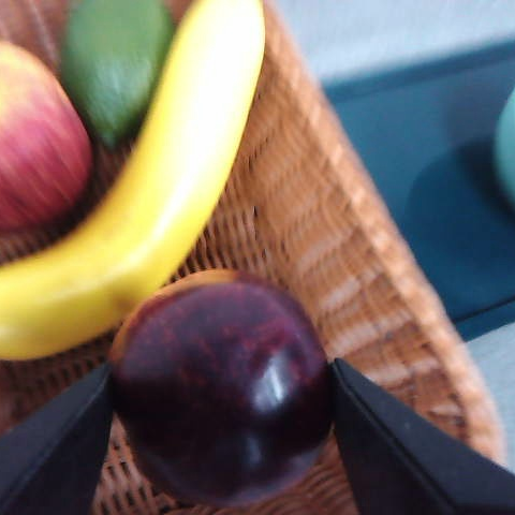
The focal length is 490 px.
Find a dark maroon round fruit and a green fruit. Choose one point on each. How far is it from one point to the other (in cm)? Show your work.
Dark maroon round fruit: pixel (221, 374), depth ≈ 10.4 cm
Green fruit: pixel (116, 42), depth ≈ 21.4 cm
Offset across the image ≈ 12.8 cm
Depth offset = 21.4 − 10.4 = 11.0 cm
Straight-line distance = √(offset across the image² + depth offset²) = √(12.8² + 11.0²) = 16.9 cm
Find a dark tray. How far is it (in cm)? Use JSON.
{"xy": [420, 122], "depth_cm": 28.6}
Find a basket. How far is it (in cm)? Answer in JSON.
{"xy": [299, 220], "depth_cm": 21.9}
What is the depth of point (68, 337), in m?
0.181
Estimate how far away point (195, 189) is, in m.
0.198
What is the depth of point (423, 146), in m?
0.280
